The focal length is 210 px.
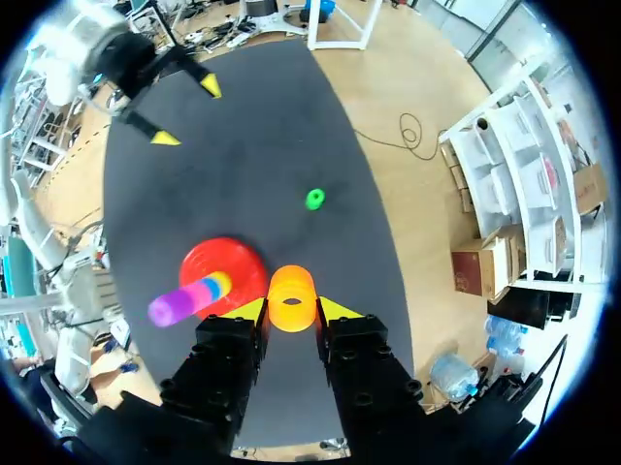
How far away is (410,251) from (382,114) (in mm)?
958

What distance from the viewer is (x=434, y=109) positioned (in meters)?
1.23

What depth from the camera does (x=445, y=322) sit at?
110.1cm

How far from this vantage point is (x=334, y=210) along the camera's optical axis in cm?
38.2

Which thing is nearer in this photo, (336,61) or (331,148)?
(331,148)

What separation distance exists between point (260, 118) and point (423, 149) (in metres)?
1.30

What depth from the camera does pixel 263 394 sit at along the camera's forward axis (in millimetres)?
349

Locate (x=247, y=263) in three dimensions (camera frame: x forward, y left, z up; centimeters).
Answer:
(35.1, 9.0, -6.5)

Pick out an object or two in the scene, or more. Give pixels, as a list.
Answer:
- orange cylinder [291,299]

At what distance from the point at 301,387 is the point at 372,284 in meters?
0.28

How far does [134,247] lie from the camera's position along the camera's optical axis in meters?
0.37

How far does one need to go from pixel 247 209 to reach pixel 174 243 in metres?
0.18

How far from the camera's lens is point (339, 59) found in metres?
1.25

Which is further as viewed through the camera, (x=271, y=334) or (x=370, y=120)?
(x=370, y=120)

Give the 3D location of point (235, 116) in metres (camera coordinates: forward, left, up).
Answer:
(0.395, 0.142, 0.244)

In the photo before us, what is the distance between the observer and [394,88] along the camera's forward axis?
123.4 centimetres

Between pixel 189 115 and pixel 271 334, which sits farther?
pixel 189 115

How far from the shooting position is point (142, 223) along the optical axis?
1.227ft
